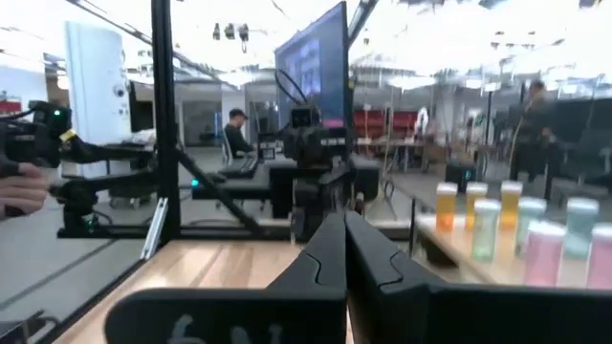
1. Work out how far the spot at column 406, row 96 is from the camera's viewpoint.
4.98 metres.
2. The spot at column 523, row 92: more than 7.7 metres from the lens or not? Yes or no?
No.
3. how far is it the spot at column 168, row 25 to the spot at column 117, row 36
4.05 metres.
4. How far back from the lens is the spot at column 117, row 36?
3.87 metres.
5. How far away does the spot at column 119, row 15 sit from the point where this was shot?
3.85 metres.
6. Of the two, the spot at column 168, row 25 and the spot at column 513, row 163, which one is farther back?
The spot at column 513, row 163.
7. How far is it from the spot at column 119, row 15 over to the spot at column 406, row 96?
4.20 metres.
8. What's the spatial distance between the spot at column 513, row 163 and the spot at column 523, row 92?
1.17 metres.
